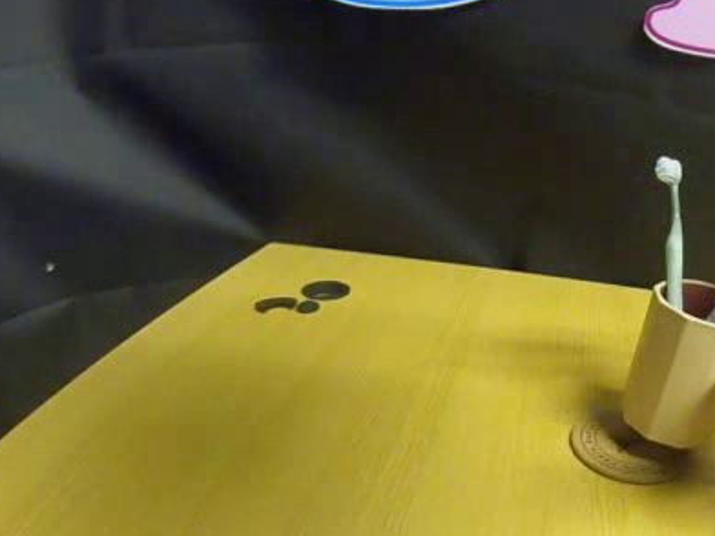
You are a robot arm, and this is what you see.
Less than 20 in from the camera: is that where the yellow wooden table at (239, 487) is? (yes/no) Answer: Yes.
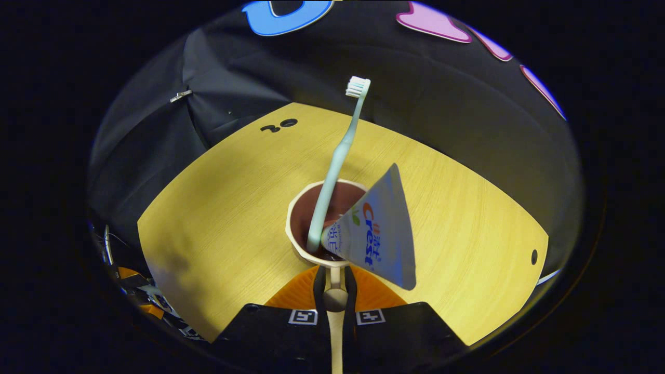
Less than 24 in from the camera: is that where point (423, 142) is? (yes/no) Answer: Yes.
